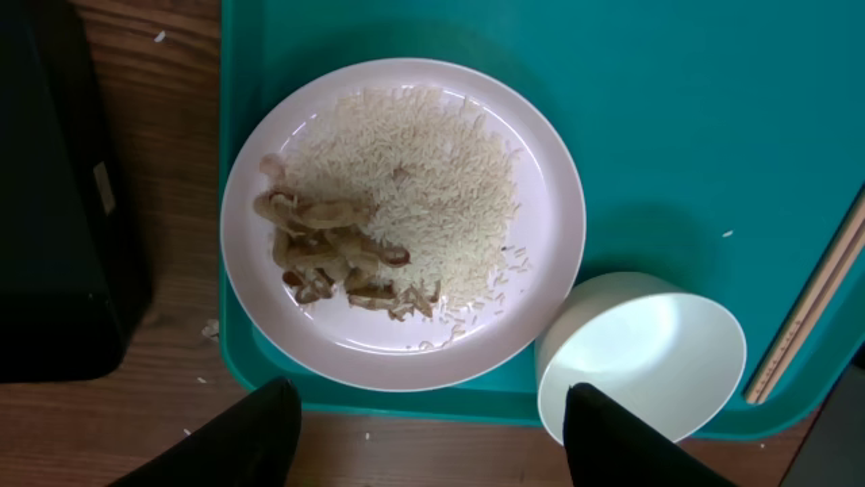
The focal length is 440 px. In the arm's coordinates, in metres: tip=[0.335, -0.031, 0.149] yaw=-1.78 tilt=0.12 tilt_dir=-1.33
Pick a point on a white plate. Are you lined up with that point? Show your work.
White plate: at (380, 353)
Spot straight below the gripper: (404, 206)
Error right in the picture ≈ -0.016 m
Error up in the picture ≈ -0.097 m
Picture right, in the arm's axes = (cos(yaw), sin(yaw)) = (cos(-1.78), sin(-1.78)) = (-0.208, -0.978)
Picture up, in the arm's axes = (-sin(yaw), cos(yaw)) = (0.978, -0.208)
Move = error right × picture right + error up × picture up = -0.016 × (-0.208, -0.978) + (-0.097) × (0.978, -0.208) = (-0.092, 0.036) m
New position = tip + move = (0.335, -0.031) + (-0.092, 0.036) = (0.243, 0.005) m
Length of the move = √((-0.092)² + 0.036²) = 0.099 m
Lined up (within 0.02 m)? 0.099 ≥ 0.02, so no
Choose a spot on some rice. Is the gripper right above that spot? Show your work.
Rice: at (398, 150)
Spot straight below the gripper: (404, 206)
Error right in the picture ≈ -0.002 m
Error up in the picture ≈ 0.026 m
Picture right, in the arm's axes = (cos(yaw), sin(yaw)) = (cos(-1.78), sin(-1.78)) = (-0.208, -0.978)
Picture up, in the arm's axes = (-sin(yaw), cos(yaw)) = (0.978, -0.208)
Move = error right × picture right + error up × picture up = -0.002 × (-0.208, -0.978) + 0.026 × (0.978, -0.208) = (0.026, -0.003) m
New position = tip + move = (0.335, -0.031) + (0.026, -0.003) = (0.361, -0.034) m
Length of the move = √(0.026² + (-0.003)²) = 0.026 m
Lined up (within 0.02 m)? 0.026 ≥ 0.02, so no
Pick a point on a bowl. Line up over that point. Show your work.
Bowl: at (644, 340)
Spot straight below the gripper: (404, 206)
Error right in the picture ≈ 0.156 m
Error up in the picture ≈ -0.101 m
Picture right, in the arm's axes = (cos(yaw), sin(yaw)) = (cos(-1.78), sin(-1.78)) = (-0.208, -0.978)
Picture up, in the arm's axes = (-sin(yaw), cos(yaw)) = (0.978, -0.208)
Move = error right × picture right + error up × picture up = 0.156 × (-0.208, -0.978) + (-0.101) × (0.978, -0.208) = (-0.131, -0.132) m
New position = tip + move = (0.335, -0.031) + (-0.131, -0.132) = (0.204, -0.163) m
Length of the move = √((-0.131)² + (-0.132)²) = 0.186 m
Already lined up (within 0.02 m)? 0.186 ≥ 0.02, so no
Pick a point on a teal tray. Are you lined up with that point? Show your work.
Teal tray: at (698, 95)
Spot straight below the gripper: (404, 206)
Error right in the picture ≈ 0.155 m
Error up in the picture ≈ 0.052 m
Picture right, in the arm's axes = (cos(yaw), sin(yaw)) = (cos(-1.78), sin(-1.78)) = (-0.208, -0.978)
Picture up, in the arm's axes = (-sin(yaw), cos(yaw)) = (0.978, -0.208)
Move = error right × picture right + error up × picture up = 0.155 × (-0.208, -0.978) + 0.052 × (0.978, -0.208) = (0.019, -0.162) m
New position = tip + move = (0.335, -0.031) + (0.019, -0.162) = (0.354, -0.193) m
Length of the move = √(0.019² + (-0.162)²) = 0.163 m
Lined up (within 0.02 m)? 0.163 ≥ 0.02, so no
